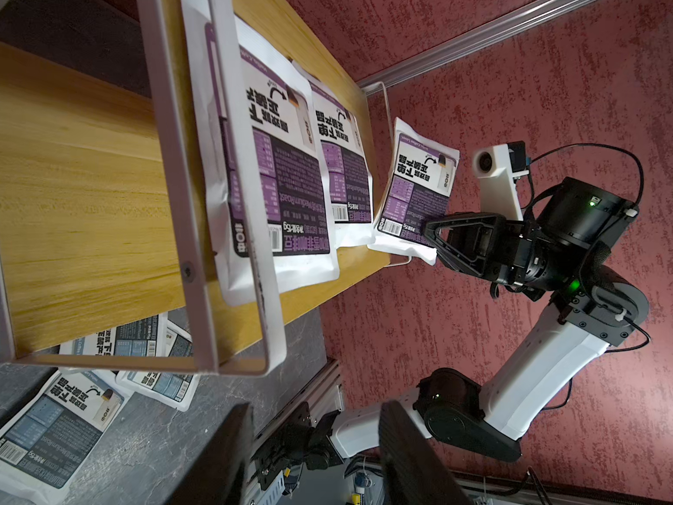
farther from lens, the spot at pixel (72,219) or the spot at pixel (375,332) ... The spot at pixel (375,332).
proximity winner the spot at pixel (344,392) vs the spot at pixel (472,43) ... The spot at pixel (472,43).
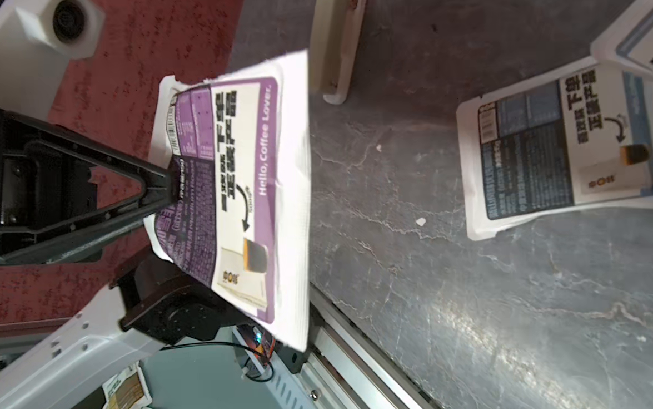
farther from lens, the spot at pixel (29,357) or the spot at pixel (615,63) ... The spot at pixel (29,357).
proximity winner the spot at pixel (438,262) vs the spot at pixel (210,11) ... The spot at pixel (438,262).
